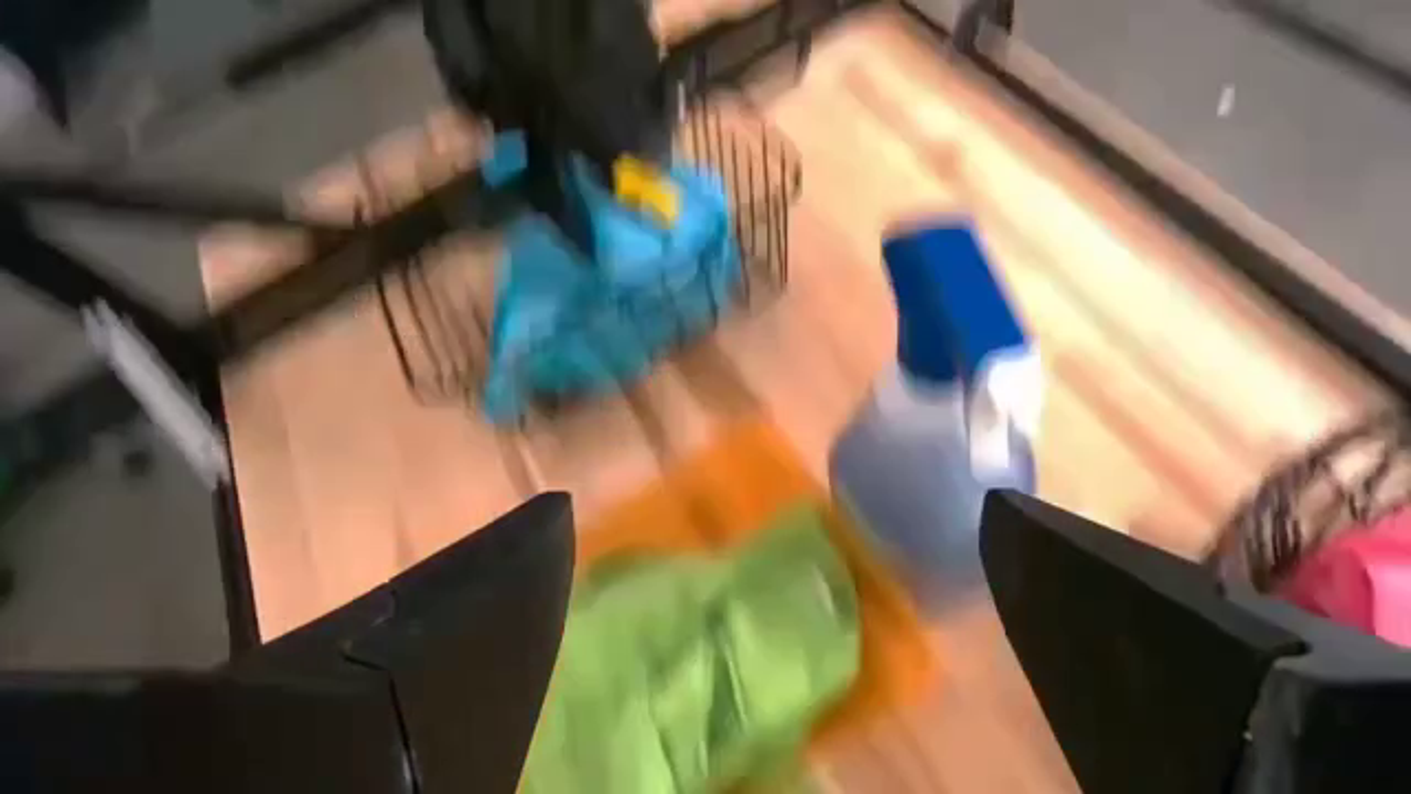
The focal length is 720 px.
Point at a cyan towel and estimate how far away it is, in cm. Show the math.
Position in the image: (596, 312)
Edge pixels: (496, 289), (728, 299)
Apparent size = √((728 − 496)² + (299 − 289)²) = 232 px
True size ≈ 17.3 cm
Distance = focal length × true size / apparent size = 720 × 17.3 / 232 = 53.7 cm
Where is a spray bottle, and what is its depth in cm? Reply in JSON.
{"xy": [933, 444], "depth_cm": 31.8}
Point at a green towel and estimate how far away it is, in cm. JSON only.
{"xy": [713, 640], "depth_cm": 37.3}
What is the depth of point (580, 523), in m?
0.509
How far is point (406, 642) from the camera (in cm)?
6.3
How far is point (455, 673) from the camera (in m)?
0.069
